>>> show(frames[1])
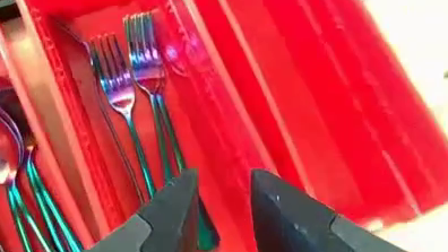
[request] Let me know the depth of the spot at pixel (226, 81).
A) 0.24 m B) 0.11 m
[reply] A
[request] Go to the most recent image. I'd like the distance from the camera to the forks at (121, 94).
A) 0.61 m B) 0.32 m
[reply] B
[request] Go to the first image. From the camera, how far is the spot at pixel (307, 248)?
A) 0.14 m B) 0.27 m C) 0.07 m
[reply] C
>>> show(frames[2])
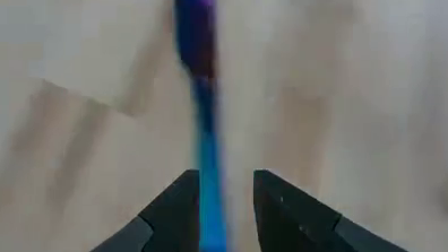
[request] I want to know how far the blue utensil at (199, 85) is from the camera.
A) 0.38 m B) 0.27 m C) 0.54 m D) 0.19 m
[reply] D
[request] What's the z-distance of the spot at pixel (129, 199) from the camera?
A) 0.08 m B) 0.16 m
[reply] B
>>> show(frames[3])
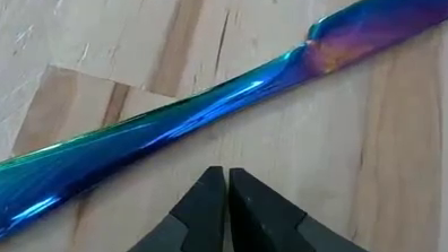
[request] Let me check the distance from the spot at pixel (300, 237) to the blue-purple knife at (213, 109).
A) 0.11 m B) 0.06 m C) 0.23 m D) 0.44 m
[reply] B
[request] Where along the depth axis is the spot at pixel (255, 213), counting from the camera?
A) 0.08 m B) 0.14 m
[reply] A
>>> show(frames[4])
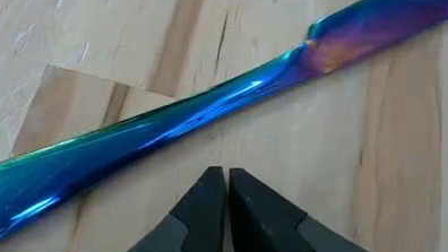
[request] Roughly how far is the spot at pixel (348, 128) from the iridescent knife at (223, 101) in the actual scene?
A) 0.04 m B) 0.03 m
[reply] A
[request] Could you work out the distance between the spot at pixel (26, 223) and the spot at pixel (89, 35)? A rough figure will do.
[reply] 0.07 m.
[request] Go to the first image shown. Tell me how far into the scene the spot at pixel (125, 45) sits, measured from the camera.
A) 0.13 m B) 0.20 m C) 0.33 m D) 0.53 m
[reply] C
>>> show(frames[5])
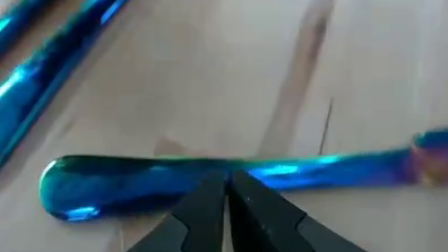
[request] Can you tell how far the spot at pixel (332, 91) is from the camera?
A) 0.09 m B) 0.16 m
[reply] B
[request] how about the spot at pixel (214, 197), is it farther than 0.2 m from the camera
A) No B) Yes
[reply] A
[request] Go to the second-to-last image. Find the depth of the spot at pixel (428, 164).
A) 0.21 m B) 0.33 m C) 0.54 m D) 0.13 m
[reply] D
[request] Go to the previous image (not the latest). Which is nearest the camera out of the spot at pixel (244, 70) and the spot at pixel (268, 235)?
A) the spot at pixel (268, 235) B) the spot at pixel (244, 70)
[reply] A
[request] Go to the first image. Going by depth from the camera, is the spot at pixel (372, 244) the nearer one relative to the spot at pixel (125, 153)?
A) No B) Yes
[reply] B
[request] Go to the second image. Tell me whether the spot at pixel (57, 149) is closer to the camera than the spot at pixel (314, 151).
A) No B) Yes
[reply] B
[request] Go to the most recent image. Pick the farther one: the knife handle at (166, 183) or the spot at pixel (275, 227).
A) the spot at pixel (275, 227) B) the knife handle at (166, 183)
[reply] B
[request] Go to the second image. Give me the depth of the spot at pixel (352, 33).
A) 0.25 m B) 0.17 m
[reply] A
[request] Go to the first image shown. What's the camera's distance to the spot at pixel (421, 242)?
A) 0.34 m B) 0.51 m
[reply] A
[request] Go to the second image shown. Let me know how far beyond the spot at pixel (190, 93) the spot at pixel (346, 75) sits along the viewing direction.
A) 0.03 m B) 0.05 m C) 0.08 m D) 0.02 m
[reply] B
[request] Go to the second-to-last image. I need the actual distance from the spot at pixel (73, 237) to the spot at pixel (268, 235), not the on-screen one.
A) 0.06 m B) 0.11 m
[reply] A
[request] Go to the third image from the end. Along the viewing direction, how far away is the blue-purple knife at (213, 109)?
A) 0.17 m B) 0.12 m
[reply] B
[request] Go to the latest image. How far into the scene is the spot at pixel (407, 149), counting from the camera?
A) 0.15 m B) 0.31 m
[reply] A
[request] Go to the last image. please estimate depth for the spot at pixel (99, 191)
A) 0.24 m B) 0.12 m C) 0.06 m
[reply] B
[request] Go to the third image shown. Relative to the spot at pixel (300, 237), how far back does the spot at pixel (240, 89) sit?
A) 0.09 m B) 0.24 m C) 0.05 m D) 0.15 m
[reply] C
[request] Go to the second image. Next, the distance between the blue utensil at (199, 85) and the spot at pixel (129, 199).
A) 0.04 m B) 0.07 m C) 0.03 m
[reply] B
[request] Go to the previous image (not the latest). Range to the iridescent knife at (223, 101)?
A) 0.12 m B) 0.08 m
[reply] A
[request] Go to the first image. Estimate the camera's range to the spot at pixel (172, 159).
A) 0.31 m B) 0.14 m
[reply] A
